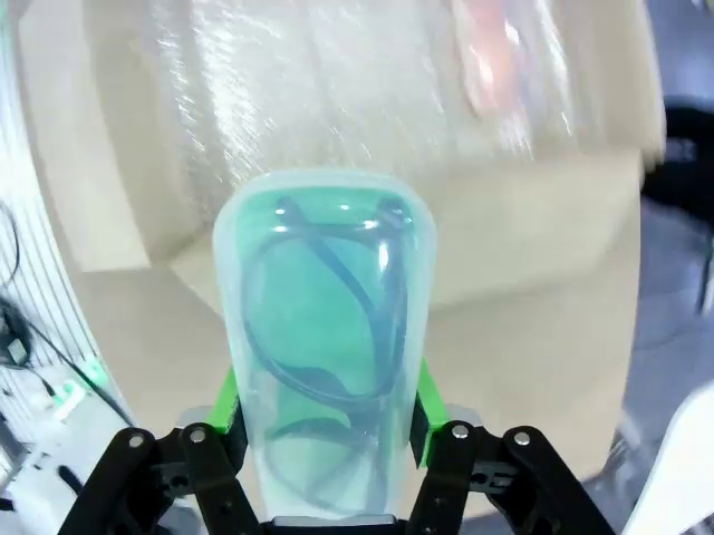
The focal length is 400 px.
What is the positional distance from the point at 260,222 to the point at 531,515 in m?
0.101

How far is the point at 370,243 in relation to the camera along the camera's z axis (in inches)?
4.04

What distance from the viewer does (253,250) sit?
10.3cm

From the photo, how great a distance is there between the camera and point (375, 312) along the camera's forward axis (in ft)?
0.356

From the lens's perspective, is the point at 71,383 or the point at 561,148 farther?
the point at 71,383

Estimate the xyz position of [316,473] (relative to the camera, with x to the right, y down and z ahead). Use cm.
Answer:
(-1.4, 6.8, 12.8)

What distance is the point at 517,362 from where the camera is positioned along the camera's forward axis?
390mm

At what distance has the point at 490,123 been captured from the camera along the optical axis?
11.82 inches

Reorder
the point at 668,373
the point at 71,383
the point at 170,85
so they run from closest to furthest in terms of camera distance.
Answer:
the point at 170,85
the point at 71,383
the point at 668,373

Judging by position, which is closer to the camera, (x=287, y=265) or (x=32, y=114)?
(x=287, y=265)

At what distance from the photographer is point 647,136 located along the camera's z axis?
0.219 metres

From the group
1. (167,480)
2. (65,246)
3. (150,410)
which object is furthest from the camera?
(150,410)

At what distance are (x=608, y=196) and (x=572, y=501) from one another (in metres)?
0.246

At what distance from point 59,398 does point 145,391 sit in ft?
1.032

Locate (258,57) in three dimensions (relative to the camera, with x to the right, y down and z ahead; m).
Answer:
(-0.078, -0.173, 0.281)

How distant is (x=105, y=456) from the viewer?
83 mm

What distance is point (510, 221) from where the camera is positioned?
0.256 metres

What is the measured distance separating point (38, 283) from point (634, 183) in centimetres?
77.1

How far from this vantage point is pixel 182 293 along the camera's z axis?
1.174 feet

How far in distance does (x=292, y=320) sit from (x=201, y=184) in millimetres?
250

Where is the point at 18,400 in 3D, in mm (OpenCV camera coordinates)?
(-640, 236, 539)

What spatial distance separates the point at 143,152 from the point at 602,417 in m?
0.566

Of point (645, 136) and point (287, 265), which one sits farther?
point (645, 136)
